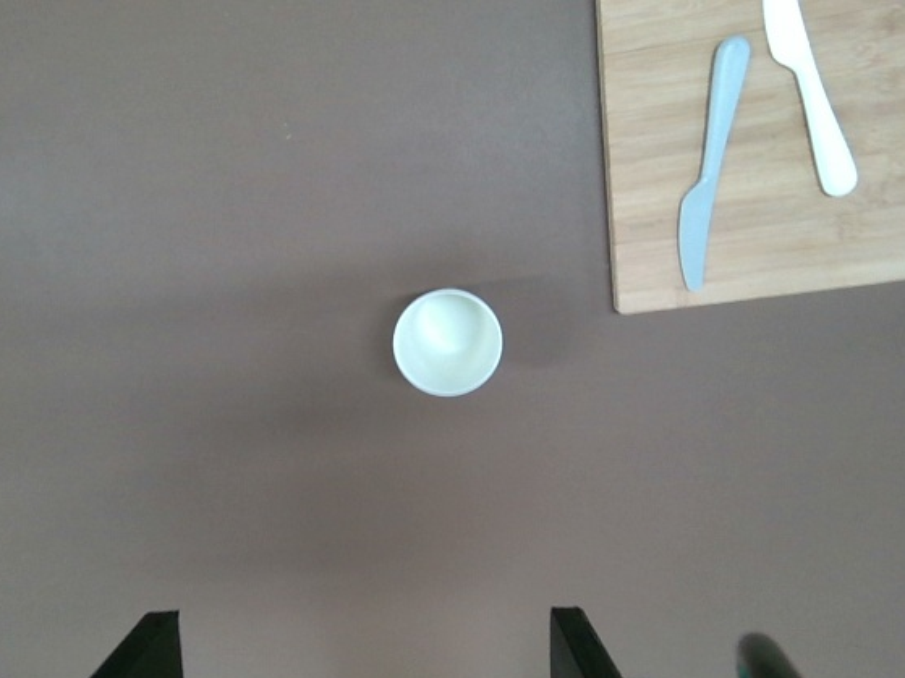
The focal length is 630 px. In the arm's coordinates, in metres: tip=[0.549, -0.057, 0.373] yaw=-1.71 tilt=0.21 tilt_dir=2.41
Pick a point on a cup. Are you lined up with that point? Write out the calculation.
Cup: pixel (447, 339)
Where the gripper would land: (439, 347)
Offset right in the picture ≈ 0.006 m
Offset up in the picture ≈ 0.007 m
Picture right, in the arm's axes = (cos(yaw), sin(yaw)) = (cos(-1.71), sin(-1.71)) = (-0.139, -0.990)
Picture up, in the arm's axes = (-sin(yaw), cos(yaw)) = (0.990, -0.139)
Move = offset right × picture right + offset up × picture up = 0.006 × (-0.139, -0.990) + 0.007 × (0.990, -0.139) = (0.006, -0.007) m
Goal = tip + move = (0.549, -0.057) + (0.006, -0.007) = (0.555, -0.064) m
Distance to move = √(0.006² + (-0.007)²) = 0.009 m
Lined up (within 0.02 m)? 0.009 < 0.02, so yes
